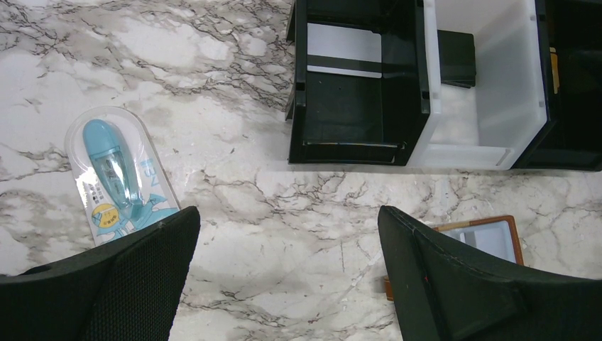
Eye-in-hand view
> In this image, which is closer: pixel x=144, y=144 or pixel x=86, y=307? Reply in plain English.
Closer: pixel x=86, y=307
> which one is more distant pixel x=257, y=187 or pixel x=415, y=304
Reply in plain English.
The farther one is pixel x=257, y=187.
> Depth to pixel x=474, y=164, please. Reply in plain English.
The camera is 323 mm from pixel x=474, y=164.
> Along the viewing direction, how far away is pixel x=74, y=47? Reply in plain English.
It's 301 mm away.
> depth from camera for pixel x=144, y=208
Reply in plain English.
Maybe 291 mm.
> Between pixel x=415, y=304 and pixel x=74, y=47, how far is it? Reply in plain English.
Best guess: 371 mm.
